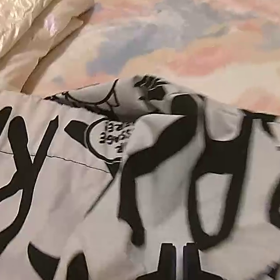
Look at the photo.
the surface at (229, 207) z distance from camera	13.6 centimetres
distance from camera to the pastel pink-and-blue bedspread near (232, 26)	35.4 centimetres
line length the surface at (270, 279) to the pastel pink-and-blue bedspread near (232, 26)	34.0 centimetres
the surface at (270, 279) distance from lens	10.6 centimetres
